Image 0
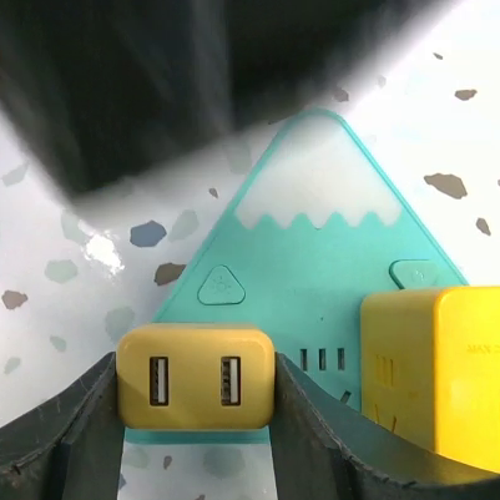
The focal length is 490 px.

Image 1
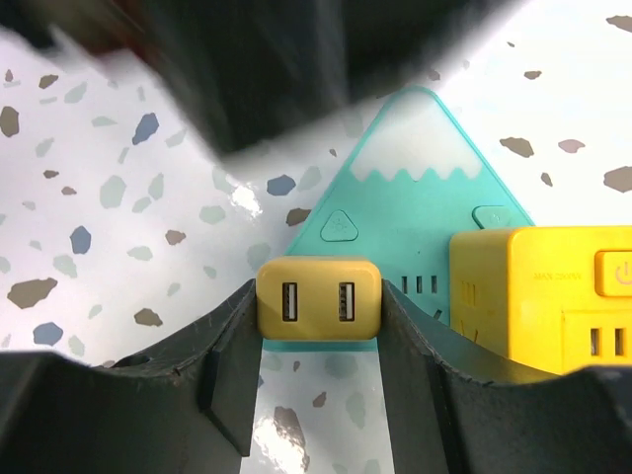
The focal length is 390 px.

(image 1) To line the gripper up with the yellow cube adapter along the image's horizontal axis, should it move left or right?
Right.
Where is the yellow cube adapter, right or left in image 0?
Right.
